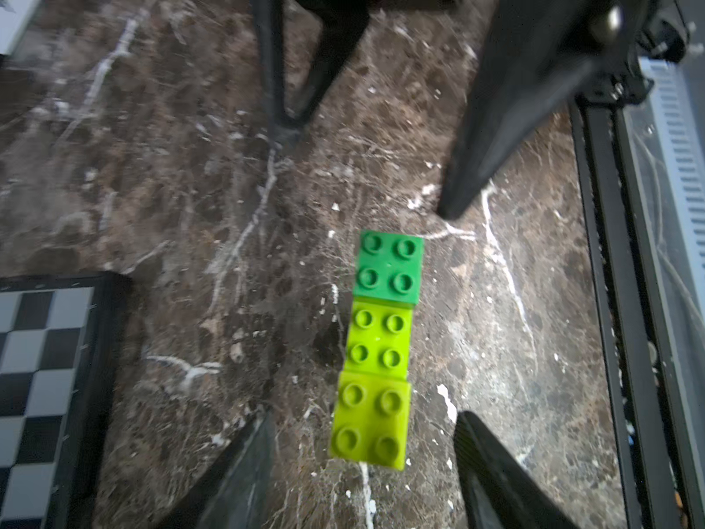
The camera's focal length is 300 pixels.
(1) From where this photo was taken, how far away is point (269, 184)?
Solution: 12.7 inches
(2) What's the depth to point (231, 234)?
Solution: 12.1 inches
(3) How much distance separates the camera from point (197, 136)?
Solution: 13.5 inches
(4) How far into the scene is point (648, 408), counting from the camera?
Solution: 9.8 inches
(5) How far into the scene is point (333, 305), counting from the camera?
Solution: 11.2 inches
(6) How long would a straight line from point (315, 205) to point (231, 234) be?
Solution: 3.6 inches
